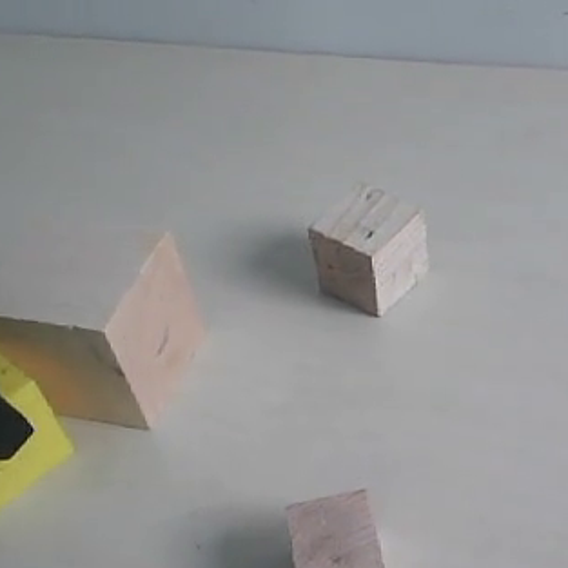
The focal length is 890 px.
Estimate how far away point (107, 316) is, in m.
0.44
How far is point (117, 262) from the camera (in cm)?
46.9
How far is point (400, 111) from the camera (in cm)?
67.5
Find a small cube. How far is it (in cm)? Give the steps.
Position in the image: (369, 244)
Edge pixels: (327, 291), (412, 205)
Apparent size = √((412 - 327)² + (291 - 205)²) = 121 px
Physical size ≈ 7.4 cm
Depth = focal length × physical size / apparent size = 890 × 7.4 / 121 = 54.4 cm
